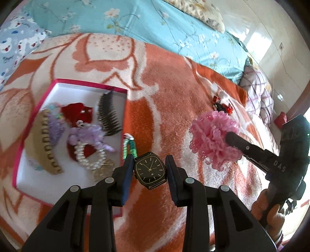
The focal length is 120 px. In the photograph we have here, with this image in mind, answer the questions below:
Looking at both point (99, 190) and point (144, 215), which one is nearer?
point (99, 190)

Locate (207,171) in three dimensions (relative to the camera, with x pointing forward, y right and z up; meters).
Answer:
(0.238, 0.133, -0.102)

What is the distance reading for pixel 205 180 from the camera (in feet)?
0.727

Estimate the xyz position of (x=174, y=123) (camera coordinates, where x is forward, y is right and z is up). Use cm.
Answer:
(31.3, 6.7, 1.0)

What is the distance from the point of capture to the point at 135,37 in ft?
1.383

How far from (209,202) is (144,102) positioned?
31.0 cm

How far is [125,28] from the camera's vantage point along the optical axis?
1.242ft

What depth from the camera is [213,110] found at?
396 mm

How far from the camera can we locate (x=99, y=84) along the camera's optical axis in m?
0.275

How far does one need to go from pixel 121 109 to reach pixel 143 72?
20.4 centimetres

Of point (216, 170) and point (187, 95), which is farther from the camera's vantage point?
point (187, 95)

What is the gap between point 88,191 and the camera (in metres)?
0.070

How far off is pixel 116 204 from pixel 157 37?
0.590 meters

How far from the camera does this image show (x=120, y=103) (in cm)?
29.5

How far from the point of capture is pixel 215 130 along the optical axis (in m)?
0.145

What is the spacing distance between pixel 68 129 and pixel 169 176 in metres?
0.217

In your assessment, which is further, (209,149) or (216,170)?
(216,170)
